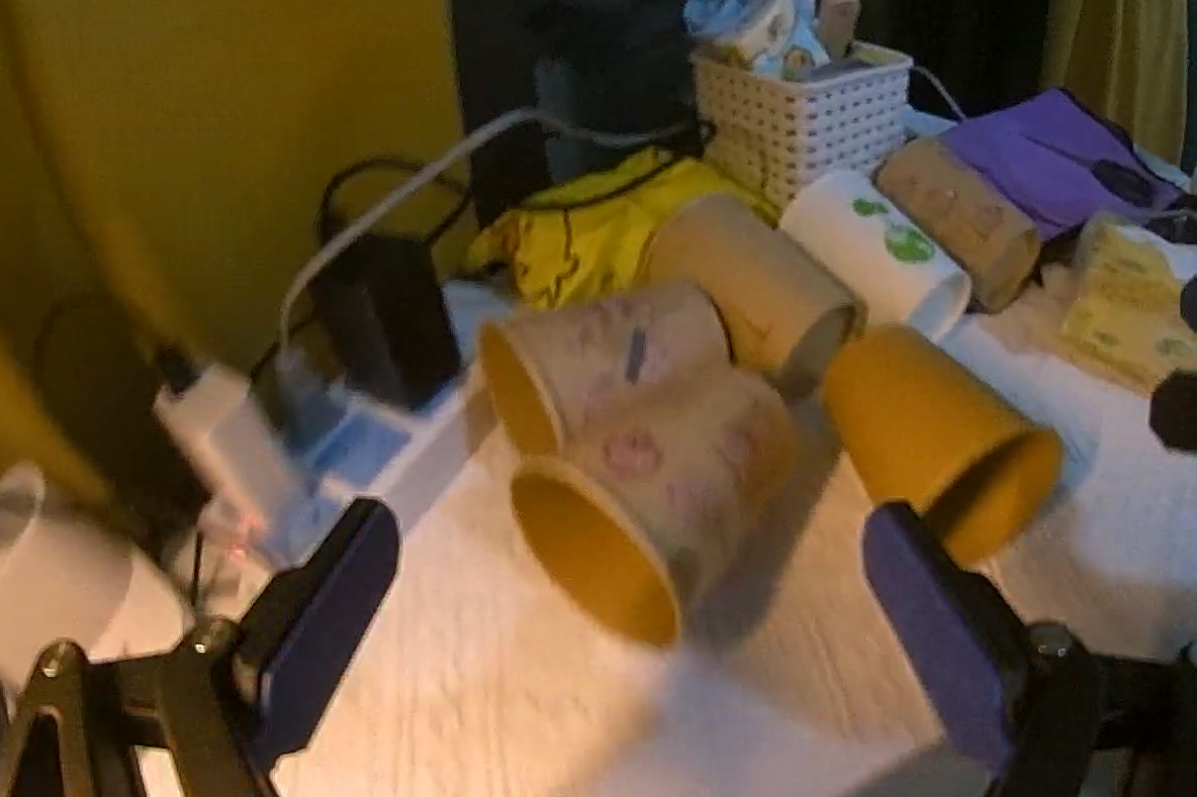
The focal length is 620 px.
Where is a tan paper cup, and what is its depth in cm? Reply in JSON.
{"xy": [632, 519], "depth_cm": 16.4}
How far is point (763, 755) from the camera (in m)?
0.155
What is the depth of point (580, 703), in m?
0.175
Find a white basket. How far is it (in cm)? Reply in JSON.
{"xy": [778, 132], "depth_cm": 29.7}
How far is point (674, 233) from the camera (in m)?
0.274
